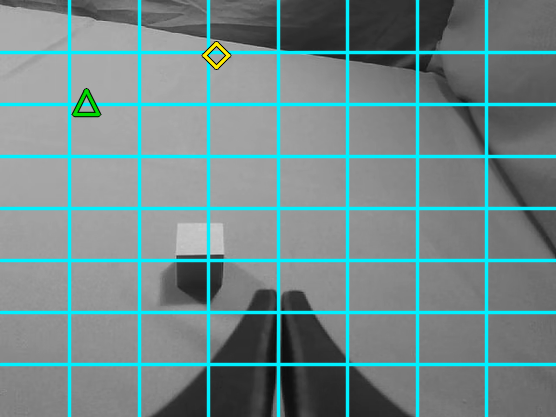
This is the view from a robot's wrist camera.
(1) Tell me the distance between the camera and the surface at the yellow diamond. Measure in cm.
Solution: 55 cm
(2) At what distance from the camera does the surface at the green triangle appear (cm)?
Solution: 44 cm
